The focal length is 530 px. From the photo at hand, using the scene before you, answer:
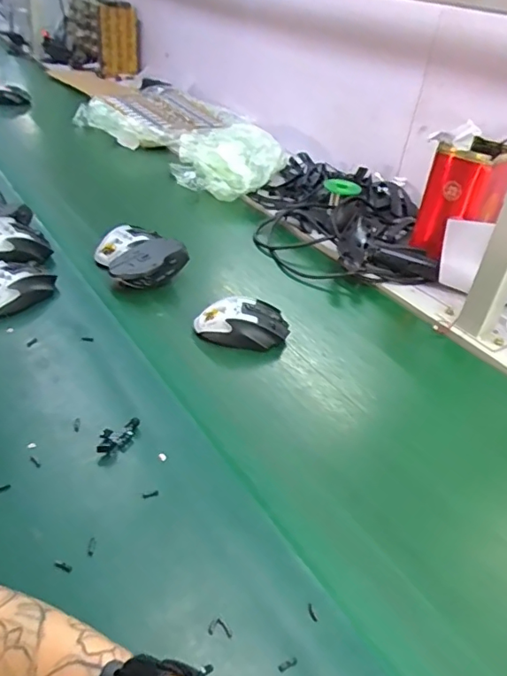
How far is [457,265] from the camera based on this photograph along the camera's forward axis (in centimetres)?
81.8

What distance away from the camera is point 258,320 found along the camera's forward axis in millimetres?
660

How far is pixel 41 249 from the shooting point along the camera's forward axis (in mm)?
753

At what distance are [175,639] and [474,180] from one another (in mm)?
719

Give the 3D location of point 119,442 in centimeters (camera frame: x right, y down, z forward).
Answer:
(-12.7, 9.9, 50.6)

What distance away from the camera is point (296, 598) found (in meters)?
0.41

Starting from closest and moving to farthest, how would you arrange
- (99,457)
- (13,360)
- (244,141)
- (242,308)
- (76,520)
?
(76,520)
(99,457)
(13,360)
(242,308)
(244,141)

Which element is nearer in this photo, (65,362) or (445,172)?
(65,362)

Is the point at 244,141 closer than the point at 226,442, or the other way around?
the point at 226,442

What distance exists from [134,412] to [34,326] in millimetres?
198

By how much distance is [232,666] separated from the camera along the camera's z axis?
36.5 cm

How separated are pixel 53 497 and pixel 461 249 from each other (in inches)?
25.53

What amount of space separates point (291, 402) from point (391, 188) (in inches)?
24.90

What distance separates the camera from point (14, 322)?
0.65 meters

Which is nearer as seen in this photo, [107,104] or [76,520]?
[76,520]

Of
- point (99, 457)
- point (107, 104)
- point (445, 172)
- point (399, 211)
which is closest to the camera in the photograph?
point (99, 457)

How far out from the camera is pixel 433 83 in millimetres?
989

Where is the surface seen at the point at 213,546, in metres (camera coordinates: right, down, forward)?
(-0.032, 0.168, 0.436)

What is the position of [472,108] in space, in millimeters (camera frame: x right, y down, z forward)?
(402, -421, 978)

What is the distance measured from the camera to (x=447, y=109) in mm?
1000

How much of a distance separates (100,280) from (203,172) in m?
0.40

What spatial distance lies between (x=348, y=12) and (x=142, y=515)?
3.784 feet

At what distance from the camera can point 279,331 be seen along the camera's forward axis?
0.68m
